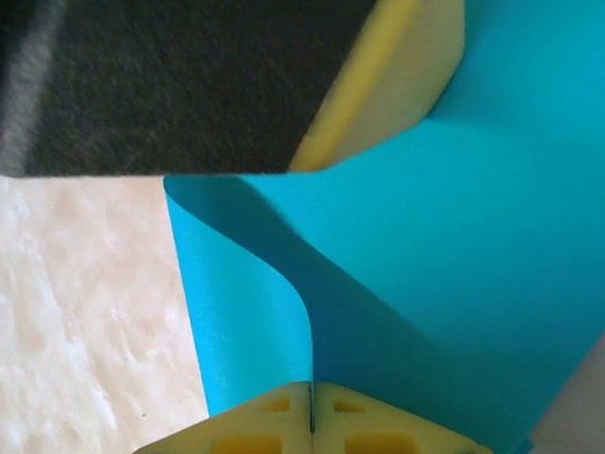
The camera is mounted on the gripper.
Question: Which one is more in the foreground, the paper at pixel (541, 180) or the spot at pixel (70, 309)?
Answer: The paper at pixel (541, 180)

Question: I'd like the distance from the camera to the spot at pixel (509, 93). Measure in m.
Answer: 0.08 m

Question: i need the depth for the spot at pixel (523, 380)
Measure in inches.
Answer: 3 in

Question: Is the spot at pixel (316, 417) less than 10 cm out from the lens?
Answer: Yep

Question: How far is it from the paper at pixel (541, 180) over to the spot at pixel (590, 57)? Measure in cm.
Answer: 2 cm

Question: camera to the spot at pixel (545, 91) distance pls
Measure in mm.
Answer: 76 mm

